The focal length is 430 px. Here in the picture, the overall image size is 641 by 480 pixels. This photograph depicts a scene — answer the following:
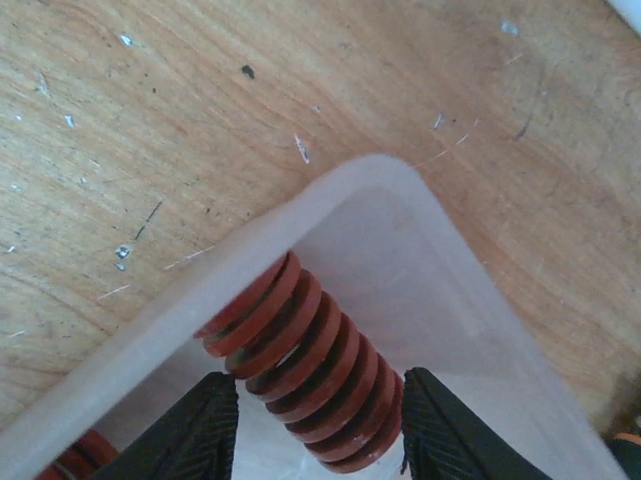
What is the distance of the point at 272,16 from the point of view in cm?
11.3

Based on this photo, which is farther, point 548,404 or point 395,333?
point 548,404

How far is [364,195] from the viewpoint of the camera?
0.409 feet

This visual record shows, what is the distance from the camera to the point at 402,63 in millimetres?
129

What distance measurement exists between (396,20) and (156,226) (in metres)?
0.09

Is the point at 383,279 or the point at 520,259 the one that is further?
the point at 520,259

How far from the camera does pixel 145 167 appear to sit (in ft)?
0.34

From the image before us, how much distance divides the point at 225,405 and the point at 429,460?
40 mm

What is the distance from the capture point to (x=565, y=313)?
0.16 m

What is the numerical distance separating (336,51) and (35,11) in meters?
0.07

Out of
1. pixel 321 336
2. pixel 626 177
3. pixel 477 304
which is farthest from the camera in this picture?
pixel 626 177

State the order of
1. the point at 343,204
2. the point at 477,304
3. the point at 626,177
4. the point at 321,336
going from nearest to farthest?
1. the point at 321,336
2. the point at 343,204
3. the point at 477,304
4. the point at 626,177

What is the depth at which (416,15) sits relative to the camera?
12.9 centimetres

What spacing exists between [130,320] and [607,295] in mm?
176

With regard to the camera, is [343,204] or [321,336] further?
[343,204]

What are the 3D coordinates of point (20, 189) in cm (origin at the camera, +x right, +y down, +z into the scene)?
(-6.8, -1.2, 9.5)

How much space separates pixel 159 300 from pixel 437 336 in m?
0.09

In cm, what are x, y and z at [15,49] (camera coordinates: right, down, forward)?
(-6.8, -4.2, 9.3)

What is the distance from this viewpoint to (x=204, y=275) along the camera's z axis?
10.4 cm

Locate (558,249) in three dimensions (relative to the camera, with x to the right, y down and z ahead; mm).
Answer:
(89, 3, 158)

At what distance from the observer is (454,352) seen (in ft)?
0.47

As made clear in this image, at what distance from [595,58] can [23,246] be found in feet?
0.64

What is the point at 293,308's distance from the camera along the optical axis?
96 millimetres
